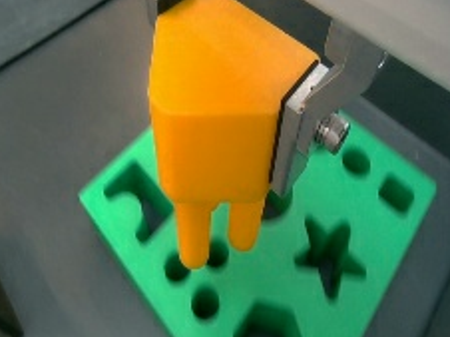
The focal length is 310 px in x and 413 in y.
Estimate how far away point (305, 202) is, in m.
0.27
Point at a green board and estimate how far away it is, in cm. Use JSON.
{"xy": [325, 256], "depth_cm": 29.6}
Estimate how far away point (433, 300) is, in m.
0.28
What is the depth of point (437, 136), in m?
0.35
